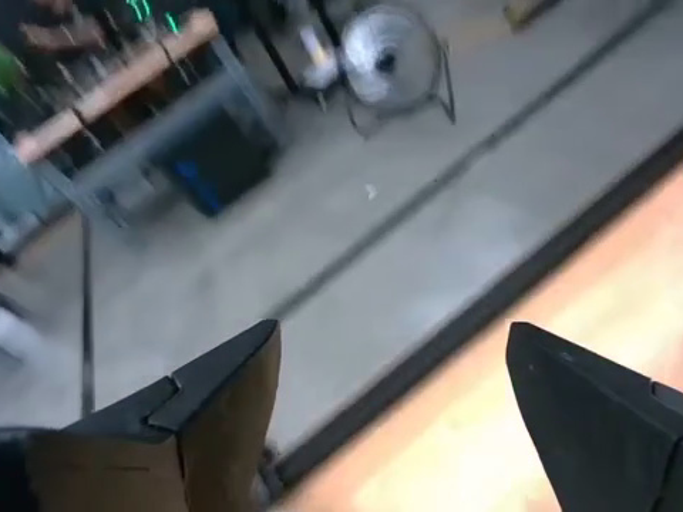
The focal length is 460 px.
### Which would the camera see as farther away: pixel (503, 290) or pixel (165, 393)?
pixel (503, 290)

### i need the depth for pixel (362, 433)
(Unit: metres)
0.35 m

### More than 4.3 m between the camera and pixel (191, 297)? (Y/N)
N

### Is distance camera to pixel (157, 108) smaller than 4 m? (Y/N)
Y

### Tell me the distance between the camera and pixel (108, 59). (Unit: metres)
2.56 m

